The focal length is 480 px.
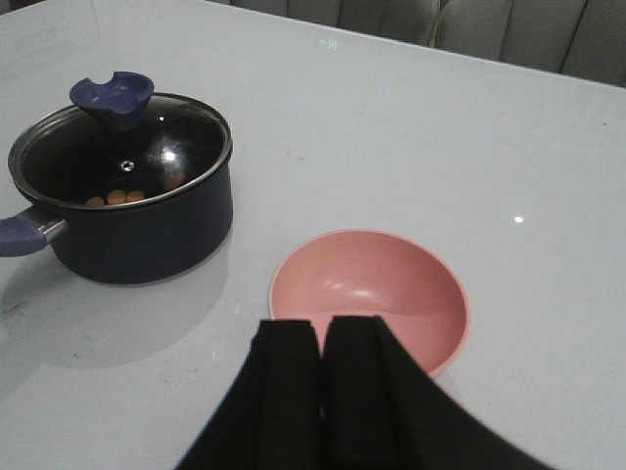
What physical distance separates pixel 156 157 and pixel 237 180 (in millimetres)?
85

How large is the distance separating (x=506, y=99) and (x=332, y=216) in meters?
0.369

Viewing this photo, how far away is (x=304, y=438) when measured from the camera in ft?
0.243

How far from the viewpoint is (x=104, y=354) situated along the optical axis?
355 mm

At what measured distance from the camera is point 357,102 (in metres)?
0.666

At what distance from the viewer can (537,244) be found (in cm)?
46.0

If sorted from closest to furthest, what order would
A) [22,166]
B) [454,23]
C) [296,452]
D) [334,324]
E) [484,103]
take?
[296,452]
[334,324]
[22,166]
[484,103]
[454,23]

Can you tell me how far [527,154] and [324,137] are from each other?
243 millimetres

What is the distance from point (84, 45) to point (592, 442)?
0.833 meters

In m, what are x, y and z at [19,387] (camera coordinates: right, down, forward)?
(-0.200, 0.112, 0.333)

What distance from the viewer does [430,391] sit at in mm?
82

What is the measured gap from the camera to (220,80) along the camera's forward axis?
702 mm

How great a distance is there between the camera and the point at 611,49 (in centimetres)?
92.6

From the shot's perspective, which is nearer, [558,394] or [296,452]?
[296,452]

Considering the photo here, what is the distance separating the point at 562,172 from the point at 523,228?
0.405 feet

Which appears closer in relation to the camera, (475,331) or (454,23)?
(475,331)

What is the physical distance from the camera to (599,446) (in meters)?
0.315

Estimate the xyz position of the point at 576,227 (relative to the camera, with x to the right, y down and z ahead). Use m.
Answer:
(0.264, 0.004, 0.480)

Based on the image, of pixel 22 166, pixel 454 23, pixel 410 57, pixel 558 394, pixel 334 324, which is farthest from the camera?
pixel 454 23

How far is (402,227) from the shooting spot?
0.472 meters

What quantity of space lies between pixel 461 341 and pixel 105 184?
0.368 m

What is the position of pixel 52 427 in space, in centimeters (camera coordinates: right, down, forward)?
(-16.6, 13.1, 31.3)

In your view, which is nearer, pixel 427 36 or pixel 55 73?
pixel 55 73
